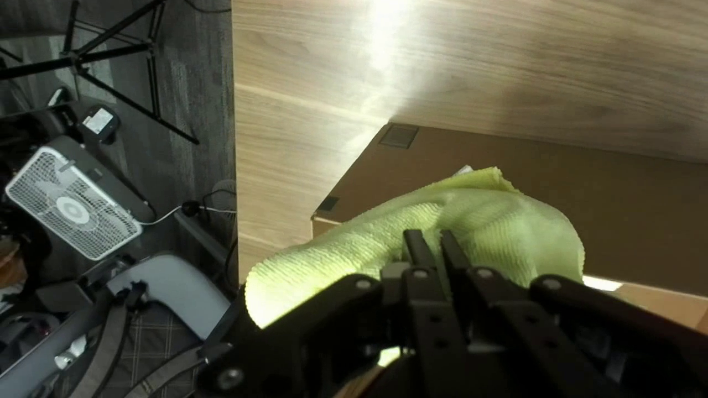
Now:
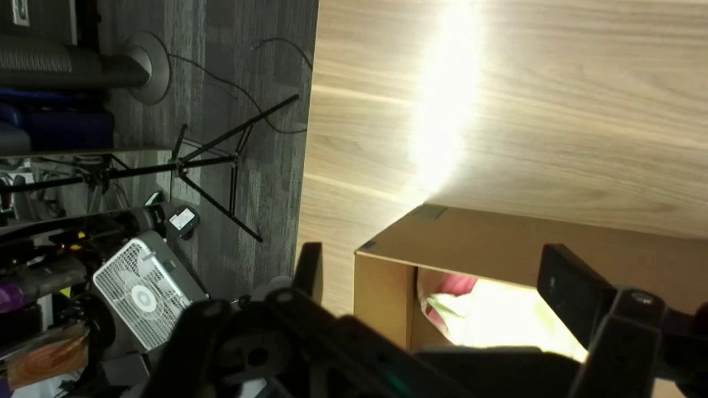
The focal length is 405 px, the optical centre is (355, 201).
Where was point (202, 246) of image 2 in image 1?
[129, 151]
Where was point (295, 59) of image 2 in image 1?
out of view
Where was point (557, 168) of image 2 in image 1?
[557, 79]
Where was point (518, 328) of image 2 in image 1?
hidden
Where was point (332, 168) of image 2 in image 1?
[271, 77]
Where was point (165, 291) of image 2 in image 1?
[95, 202]
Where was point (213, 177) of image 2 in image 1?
[126, 71]
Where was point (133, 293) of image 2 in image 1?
[58, 205]
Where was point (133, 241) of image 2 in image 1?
[43, 149]
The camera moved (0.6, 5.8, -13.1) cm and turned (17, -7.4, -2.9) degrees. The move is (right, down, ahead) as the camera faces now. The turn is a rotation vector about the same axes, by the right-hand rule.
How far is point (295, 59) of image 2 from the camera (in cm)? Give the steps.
Match in image 1: out of view, so can't triangulate
Estimated depth ≈ 157.5 cm
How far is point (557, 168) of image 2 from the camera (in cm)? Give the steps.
Match in image 1: (557, 79)
Lens distortion: small
With the camera's turn undone = (557, 79) rotated by (-17, 7.4, 2.9) degrees = (620, 210)
Disparity in x = 620 − 557 = 63 px
Pixels from centre = 620 − 355 = 265 px
Depth = (focal length × move right − pixels from centre × move ahead) ÷ disparity = (405 × 0.6 − 265 × (-13.1)) ÷ 63 = (243 − (-3471.5)) ÷ 63 = 3714.5 ÷ 63 = 59.0 cm
